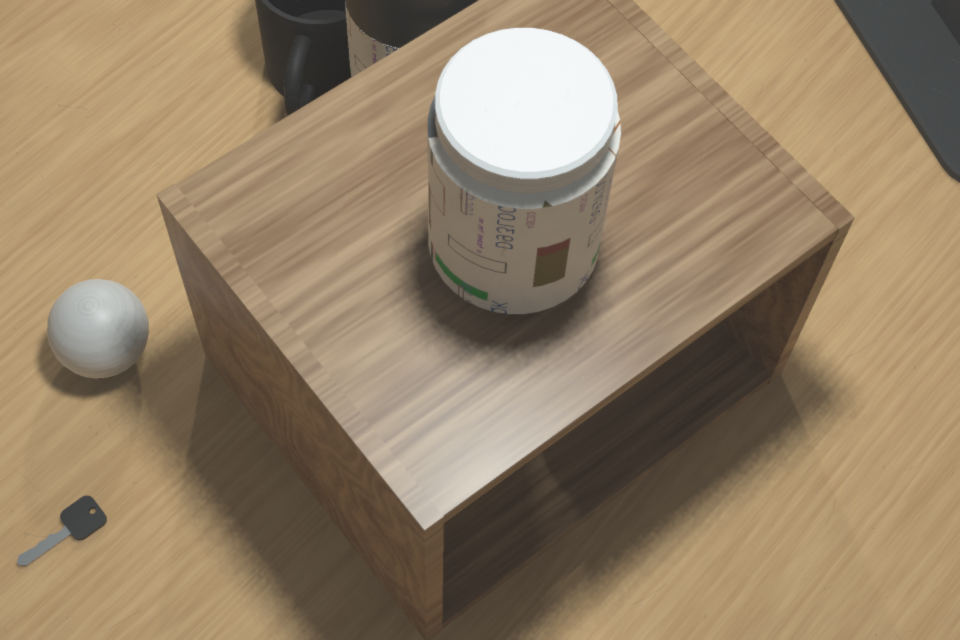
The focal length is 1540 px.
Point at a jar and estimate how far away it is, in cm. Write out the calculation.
Position in the image: (520, 169)
Endpoints: (428, 171), (613, 171)
Size in the image = 613 − 428 = 185 px
Real size ≈ 7.8 cm
Distance from the camera = focal length × real size ÷ size in the image = 1540 × 7.8 ÷ 185 = 64.9 cm
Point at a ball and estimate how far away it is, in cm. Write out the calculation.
Position in the image: (97, 328)
Endpoints: (47, 328), (148, 328)
Size in the image = 148 − 47 = 101 px
Real size ≈ 5.5 cm
Distance from the camera = focal length × real size ÷ size in the image = 1540 × 5.5 ÷ 101 = 83.9 cm
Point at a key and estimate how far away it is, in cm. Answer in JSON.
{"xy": [73, 526], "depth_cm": 85.4}
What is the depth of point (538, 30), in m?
0.649
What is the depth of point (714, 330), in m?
0.912
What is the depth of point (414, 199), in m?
0.750
